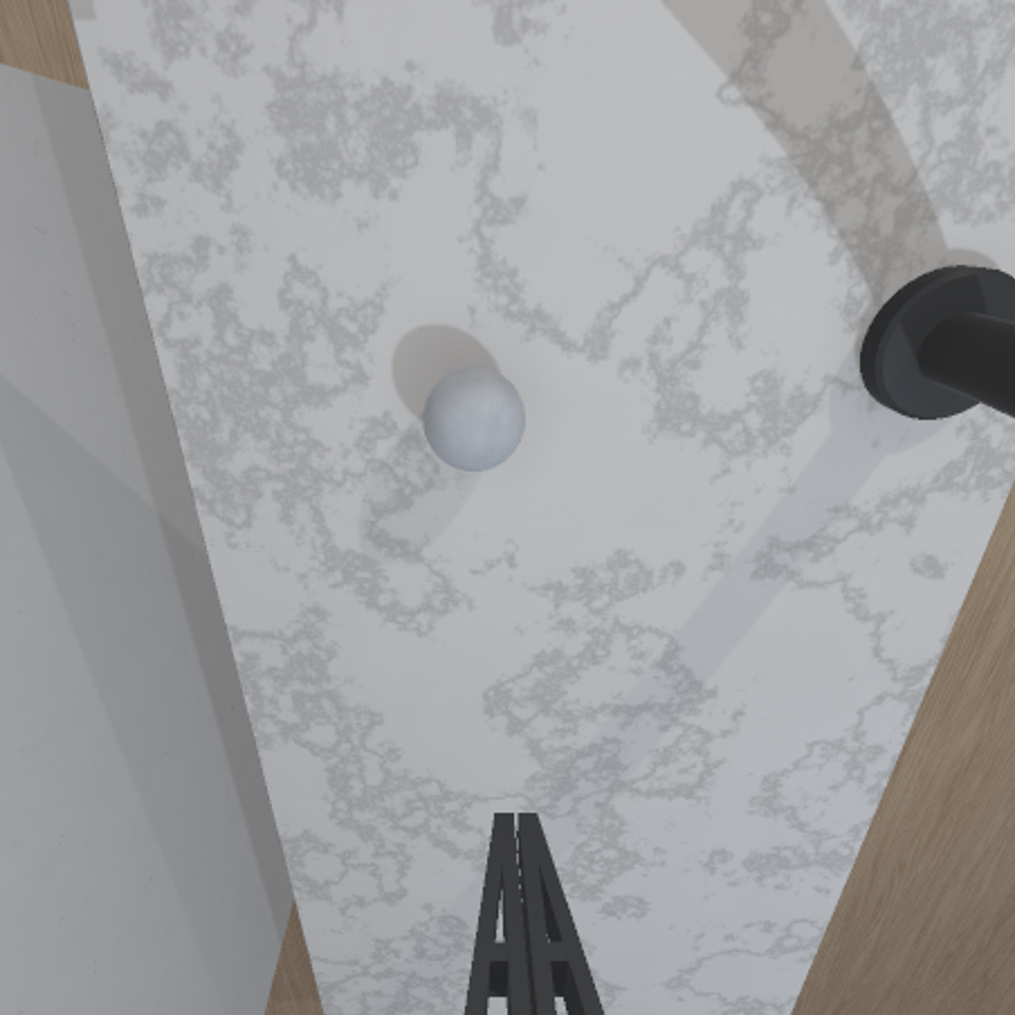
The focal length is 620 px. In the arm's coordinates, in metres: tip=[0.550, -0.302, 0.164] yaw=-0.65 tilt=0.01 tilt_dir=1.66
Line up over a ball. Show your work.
Ball: at (474, 418)
Going straight down, the gripper lands at: (487, 423)
Error right in the picture: about -0.007 m
Error up in the picture: about 0.002 m
Picture right, in the arm's axes = (cos(yaw), sin(yaw)) = (cos(-0.65), sin(-0.65)) = (0.796, -0.605)
Picture up, in the arm's axes = (-sin(yaw), cos(yaw)) = (0.605, 0.796)
Move = error right * picture right + error up * picture up = -0.007 * (0.796, -0.605) + 0.002 * (0.605, 0.796) = (-0.004, 0.006) m
New position = tip + move = (0.550, -0.302) + (-0.004, 0.006) = (0.546, -0.296) m
Length of the move = sqrt((-0.004)^2 + 0.006^2) = 0.007 m
Lined up before moving (within 0.02 m)? 0.007 < 0.02, so yes
